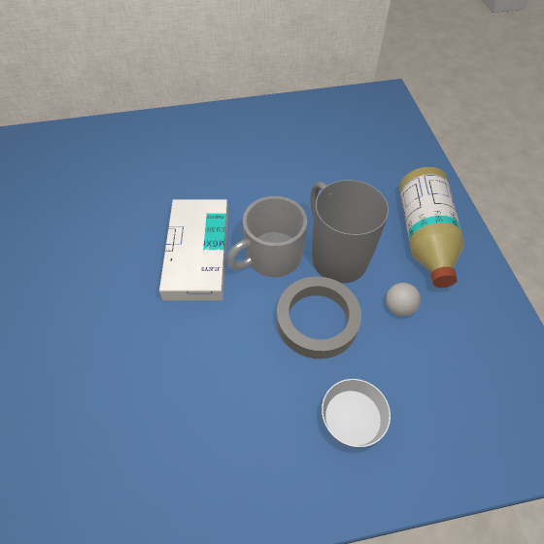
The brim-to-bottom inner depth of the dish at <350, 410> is 2.2cm.
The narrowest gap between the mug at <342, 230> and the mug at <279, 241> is 0.7cm.
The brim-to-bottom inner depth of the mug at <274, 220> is 6.9cm.
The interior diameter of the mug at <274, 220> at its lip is 7.3cm.
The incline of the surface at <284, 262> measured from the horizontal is 88°.
